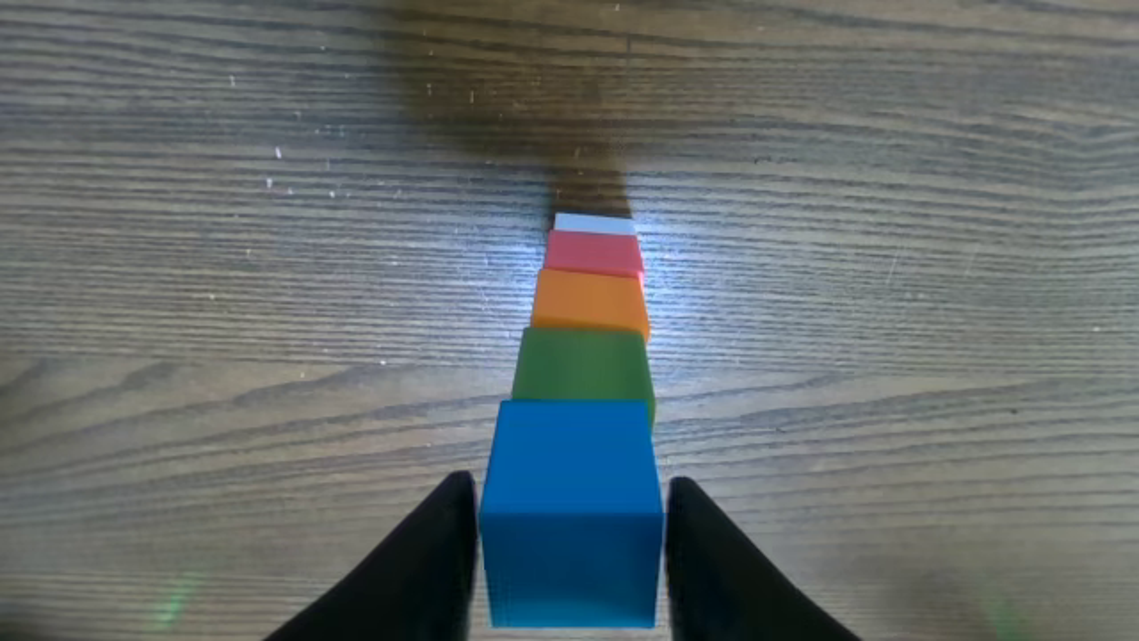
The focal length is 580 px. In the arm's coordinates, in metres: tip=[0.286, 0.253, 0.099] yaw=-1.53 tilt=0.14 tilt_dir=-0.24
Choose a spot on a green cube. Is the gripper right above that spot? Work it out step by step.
Green cube: pixel (584, 371)
Spot straight below the gripper: (572, 499)
Gap right in the picture: about 0.002 m
Gap up in the picture: about 0.009 m
Picture right, in the arm's axes = (cos(yaw), sin(yaw)) = (cos(-1.53), sin(-1.53)) = (0.041, -0.999)
Picture up, in the arm's axes = (-sin(yaw), cos(yaw)) = (0.999, 0.041)
Move = gap right * picture right + gap up * picture up = 0.002 * (0.041, -0.999) + 0.009 * (0.999, 0.041) = (0.009, -0.002) m
Target = tip + move = (0.286, 0.253) + (0.009, -0.002) = (0.295, 0.251) m
Length of the move = sqrt(0.009^2 + (-0.002)^2) = 0.009 m
Lined up (within 0.02 m)? 0.009 < 0.02, so yes
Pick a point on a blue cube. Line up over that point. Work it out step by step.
Blue cube: pixel (570, 467)
Spot straight below the gripper: (572, 499)
Gap right in the picture: about 0.001 m
Gap up in the picture: about 0.013 m
Picture right, in the arm's axes = (cos(yaw), sin(yaw)) = (cos(-1.53), sin(-1.53)) = (0.041, -0.999)
Picture up, in the arm's axes = (-sin(yaw), cos(yaw)) = (0.999, 0.041)
Move = gap right * picture right + gap up * picture up = 0.001 * (0.041, -0.999) + 0.013 * (0.999, 0.041) = (0.013, 0.000) m
Target = tip + move = (0.286, 0.253) + (0.013, 0.000) = (0.299, 0.253) m
Length of the move = sqrt(0.013^2 + 0.000^2) = 0.013 m
Lined up to begin with (within 0.02 m)? 0.013 < 0.02, so yes
